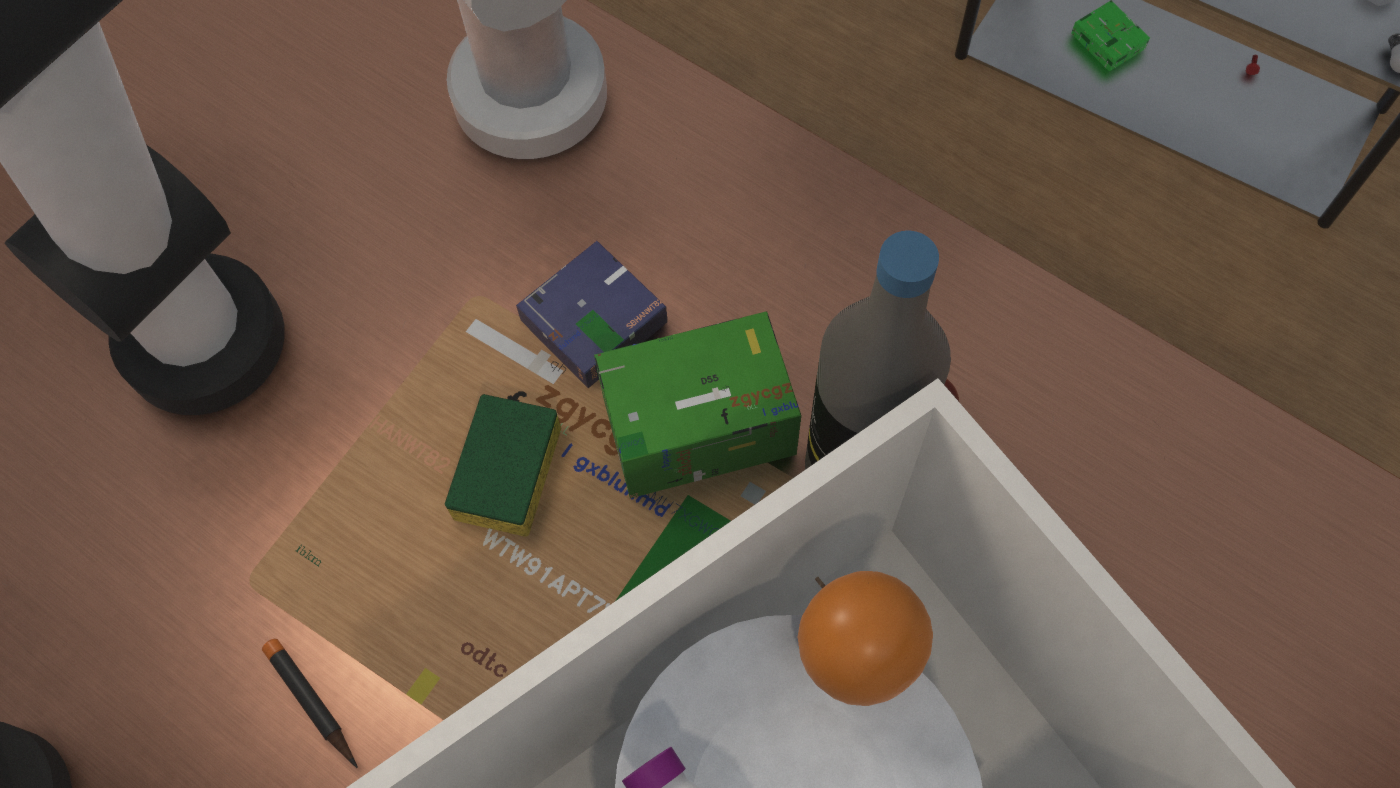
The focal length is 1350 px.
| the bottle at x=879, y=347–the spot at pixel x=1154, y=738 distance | 26cm. |
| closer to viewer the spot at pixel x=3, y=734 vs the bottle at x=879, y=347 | The bottle at x=879, y=347. |
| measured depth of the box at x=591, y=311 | 98cm. |
